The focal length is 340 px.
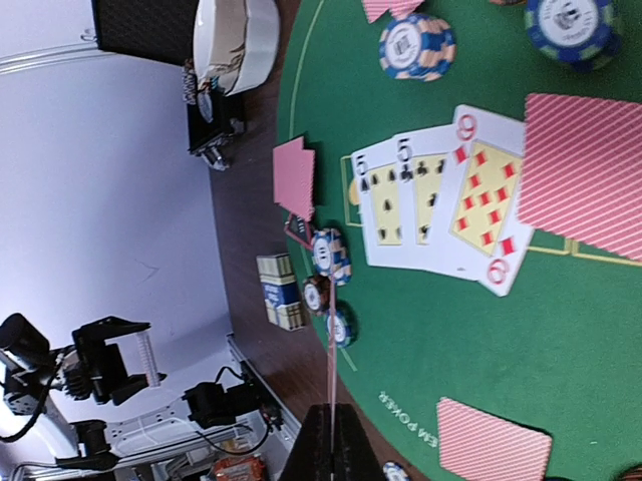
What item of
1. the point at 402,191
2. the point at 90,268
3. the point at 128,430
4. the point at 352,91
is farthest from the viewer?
the point at 90,268

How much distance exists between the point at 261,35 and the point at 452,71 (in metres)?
0.231

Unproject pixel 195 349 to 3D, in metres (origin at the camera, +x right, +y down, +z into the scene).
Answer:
(-0.331, 0.281, 0.789)

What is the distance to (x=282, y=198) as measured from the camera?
36.8 centimetres

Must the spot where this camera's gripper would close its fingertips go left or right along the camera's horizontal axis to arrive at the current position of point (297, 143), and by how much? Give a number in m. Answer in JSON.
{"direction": "left", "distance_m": 0.029}

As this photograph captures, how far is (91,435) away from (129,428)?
8.6 centimetres

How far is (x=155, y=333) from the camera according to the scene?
2.408ft

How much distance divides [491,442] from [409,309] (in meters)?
0.111

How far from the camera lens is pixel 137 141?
649mm

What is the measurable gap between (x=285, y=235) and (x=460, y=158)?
0.843ft

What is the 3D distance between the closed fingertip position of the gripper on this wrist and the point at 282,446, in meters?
0.651

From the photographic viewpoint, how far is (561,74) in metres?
0.114

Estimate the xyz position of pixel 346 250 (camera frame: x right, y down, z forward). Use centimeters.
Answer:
(1.7, 1.0, 28.7)

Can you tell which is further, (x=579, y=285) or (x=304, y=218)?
(x=304, y=218)

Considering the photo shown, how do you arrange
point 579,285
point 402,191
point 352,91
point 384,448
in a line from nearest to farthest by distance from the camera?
point 579,285 < point 402,191 < point 352,91 < point 384,448

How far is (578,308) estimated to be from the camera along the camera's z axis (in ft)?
0.416

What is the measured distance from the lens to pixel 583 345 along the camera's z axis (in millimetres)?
125

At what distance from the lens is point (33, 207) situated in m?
0.545

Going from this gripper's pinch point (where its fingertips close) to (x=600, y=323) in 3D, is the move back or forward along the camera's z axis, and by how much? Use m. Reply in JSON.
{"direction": "forward", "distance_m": 0.025}

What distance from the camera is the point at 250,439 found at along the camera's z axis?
0.855 meters

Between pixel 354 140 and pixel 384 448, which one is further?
pixel 384 448

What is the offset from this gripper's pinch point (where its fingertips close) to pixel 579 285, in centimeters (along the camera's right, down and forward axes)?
(11.5, -3.3, 3.4)

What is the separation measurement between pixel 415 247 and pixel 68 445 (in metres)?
0.663

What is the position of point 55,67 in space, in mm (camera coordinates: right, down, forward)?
(-594, -375, 517)

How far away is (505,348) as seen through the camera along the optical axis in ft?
0.544

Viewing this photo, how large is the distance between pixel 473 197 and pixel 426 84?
0.073 metres

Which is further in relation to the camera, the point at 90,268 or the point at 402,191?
the point at 90,268
